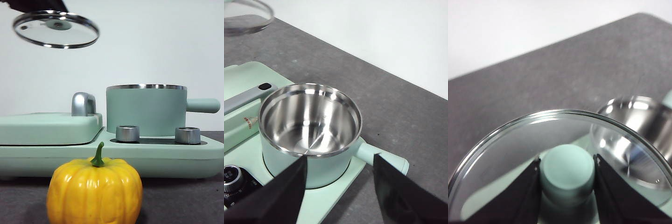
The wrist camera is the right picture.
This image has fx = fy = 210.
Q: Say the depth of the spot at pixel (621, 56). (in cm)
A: 66.8 centimetres.
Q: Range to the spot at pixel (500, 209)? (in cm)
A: 7.3 centimetres.
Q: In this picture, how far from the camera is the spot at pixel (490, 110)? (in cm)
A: 50.6 centimetres.
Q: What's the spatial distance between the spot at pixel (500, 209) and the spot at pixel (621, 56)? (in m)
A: 0.667 metres.
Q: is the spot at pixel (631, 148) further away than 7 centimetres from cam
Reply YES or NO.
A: YES.
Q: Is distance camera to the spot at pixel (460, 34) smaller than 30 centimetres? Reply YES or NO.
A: NO.
